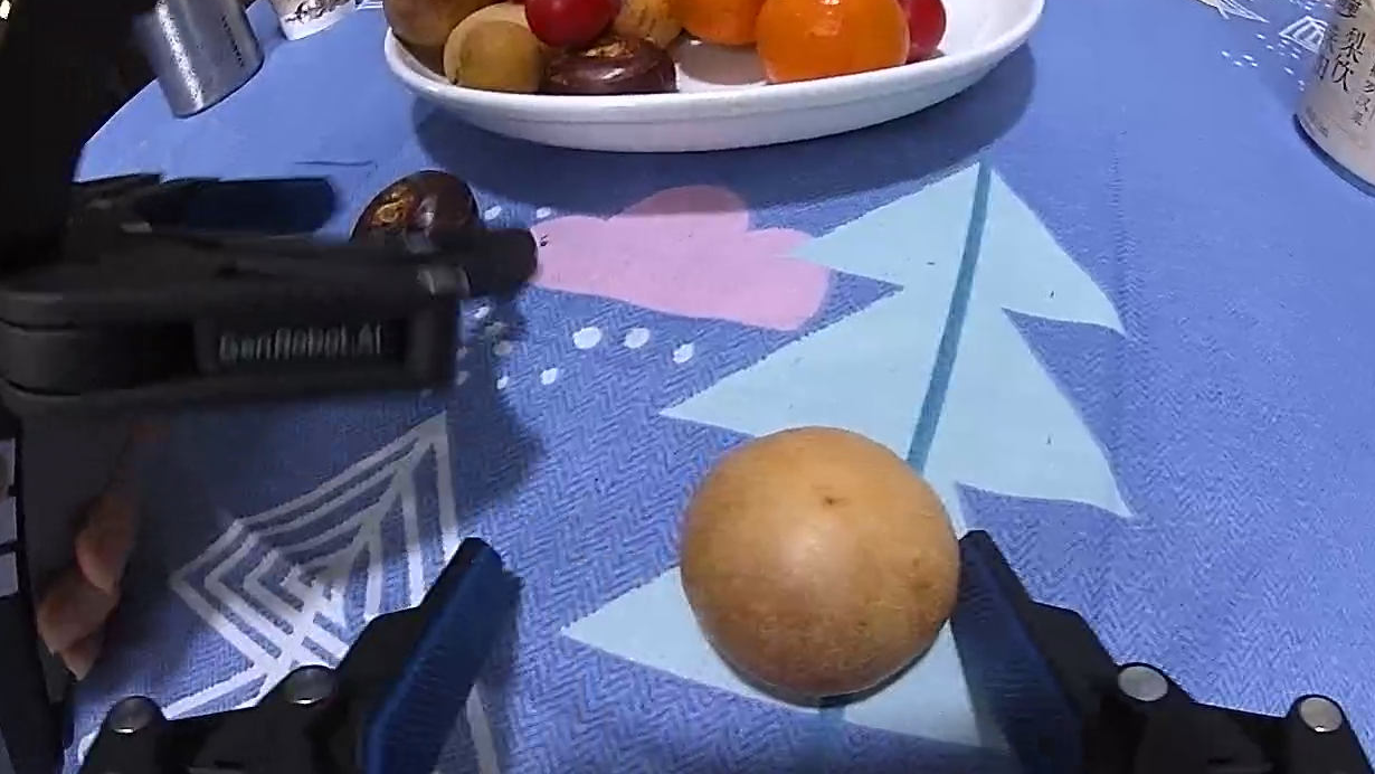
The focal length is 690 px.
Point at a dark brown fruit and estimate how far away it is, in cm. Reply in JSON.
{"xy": [609, 68], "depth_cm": 18.5}
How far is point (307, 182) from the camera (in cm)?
19.7
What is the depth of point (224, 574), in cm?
12.6
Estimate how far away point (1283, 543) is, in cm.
11.1
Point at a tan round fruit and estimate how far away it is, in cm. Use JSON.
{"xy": [821, 558], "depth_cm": 9.3}
